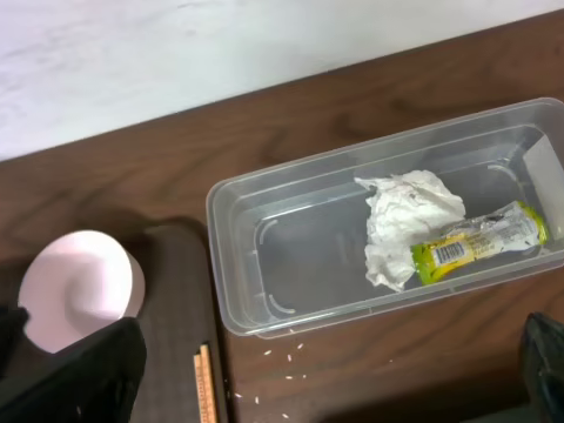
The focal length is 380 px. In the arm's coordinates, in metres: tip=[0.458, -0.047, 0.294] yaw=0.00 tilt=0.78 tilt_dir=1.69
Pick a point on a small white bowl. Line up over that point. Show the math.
Small white bowl: at (84, 282)
Spot straight below the gripper: (360, 349)
Offset right in the picture ≈ -0.298 m
Offset up in the picture ≈ 0.063 m
Picture right, in the arm's axes = (cos(yaw), sin(yaw)) = (cos(0.00), sin(0.00)) = (1.000, 0.000)
Picture up, in the arm's axes = (-sin(yaw), cos(yaw)) = (0.000, 1.000)
Move = offset right × picture right + offset up × picture up = -0.298 × (1.000, 0.000) + 0.063 × (0.000, 1.000) = (-0.298, 0.063) m
Target = tip + move = (0.458, -0.047) + (-0.298, 0.063) = (0.160, 0.016) m
Distance to move = √((-0.298)² + 0.063²) = 0.305 m
Already lined up (within 0.02 m)? 0.305 ≥ 0.02, so no
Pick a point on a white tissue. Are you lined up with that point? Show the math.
White tissue: at (415, 207)
Spot straight below the gripper: (360, 349)
Offset right in the picture ≈ 0.058 m
Offset up in the picture ≈ 0.133 m
Picture right, in the arm's axes = (cos(yaw), sin(yaw)) = (cos(0.00), sin(0.00)) = (1.000, 0.000)
Picture up, in the arm's axes = (-sin(yaw), cos(yaw)) = (0.000, 1.000)
Move = offset right × picture right + offset up × picture up = 0.058 × (1.000, 0.000) + 0.133 × (0.000, 1.000) = (0.058, 0.133) m
Target = tip + move = (0.458, -0.047) + (0.058, 0.133) = (0.516, 0.086) m
Distance to move = √(0.058² + 0.133²) = 0.145 m
Lined up (within 0.02 m)? 0.145 ≥ 0.02, so no
